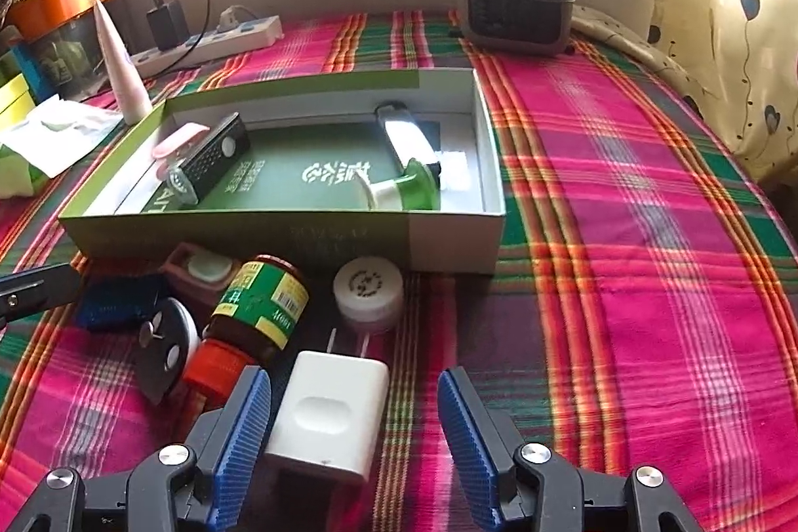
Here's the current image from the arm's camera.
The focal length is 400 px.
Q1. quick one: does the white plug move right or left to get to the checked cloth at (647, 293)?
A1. right

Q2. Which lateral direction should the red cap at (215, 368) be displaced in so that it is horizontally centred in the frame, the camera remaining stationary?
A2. right

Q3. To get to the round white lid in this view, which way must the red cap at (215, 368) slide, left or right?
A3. right

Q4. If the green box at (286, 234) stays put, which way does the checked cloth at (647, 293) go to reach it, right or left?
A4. left

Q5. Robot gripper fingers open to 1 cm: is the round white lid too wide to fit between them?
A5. yes

